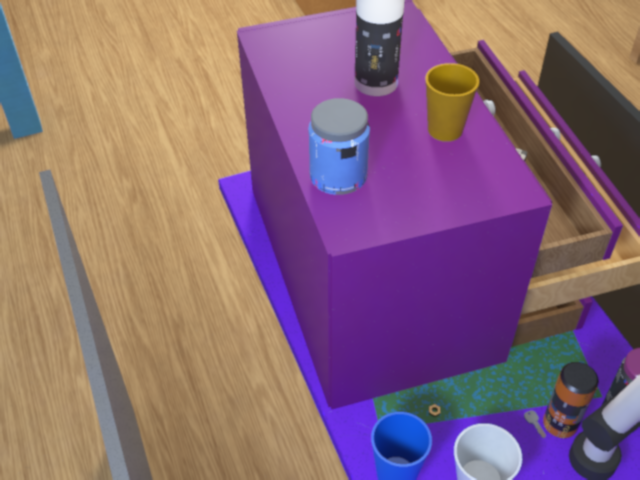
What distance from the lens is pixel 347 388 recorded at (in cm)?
123.5

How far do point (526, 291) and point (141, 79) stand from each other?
2.126 metres

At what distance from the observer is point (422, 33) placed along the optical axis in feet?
4.285

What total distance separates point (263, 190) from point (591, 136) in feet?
2.263

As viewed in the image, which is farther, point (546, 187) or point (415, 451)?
point (546, 187)

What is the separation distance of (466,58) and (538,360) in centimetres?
54.8

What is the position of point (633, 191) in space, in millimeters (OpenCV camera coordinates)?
(599, -93, 1572)

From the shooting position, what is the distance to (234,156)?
2.697m

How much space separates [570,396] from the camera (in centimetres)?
114.6

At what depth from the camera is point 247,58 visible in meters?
1.270

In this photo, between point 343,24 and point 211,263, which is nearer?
point 343,24

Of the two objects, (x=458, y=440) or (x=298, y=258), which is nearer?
(x=458, y=440)

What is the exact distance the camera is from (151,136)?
276.6 cm

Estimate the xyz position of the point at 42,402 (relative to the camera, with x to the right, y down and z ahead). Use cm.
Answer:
(-70.5, 41.3, 208.9)

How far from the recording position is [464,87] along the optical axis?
1119 mm

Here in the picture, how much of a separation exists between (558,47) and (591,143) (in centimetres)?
20.7

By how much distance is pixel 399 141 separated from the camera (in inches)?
44.71
